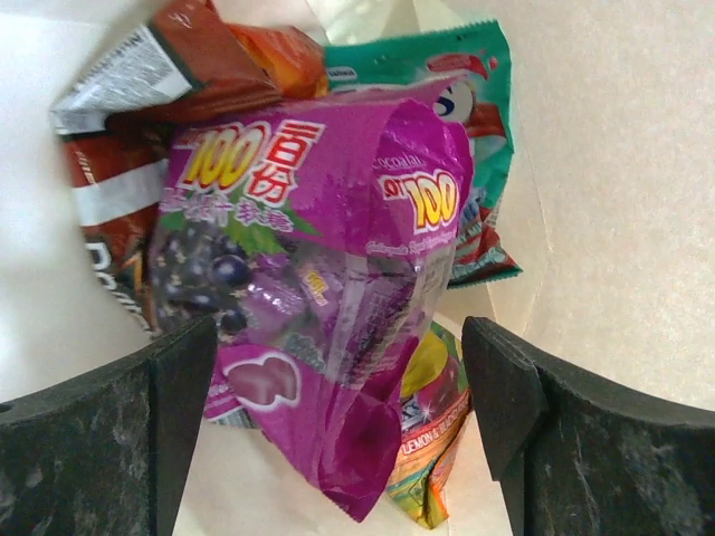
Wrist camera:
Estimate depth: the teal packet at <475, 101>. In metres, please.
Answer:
About 0.25 m.
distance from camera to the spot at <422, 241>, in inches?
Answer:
6 in from the camera.
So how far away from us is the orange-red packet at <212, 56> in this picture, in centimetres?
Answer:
I'd estimate 15 cm.
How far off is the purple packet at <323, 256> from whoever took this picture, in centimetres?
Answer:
I'd estimate 15 cm.
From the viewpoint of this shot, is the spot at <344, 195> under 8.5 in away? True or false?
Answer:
True
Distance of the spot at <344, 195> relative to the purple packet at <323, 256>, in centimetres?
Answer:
I get 2 cm.
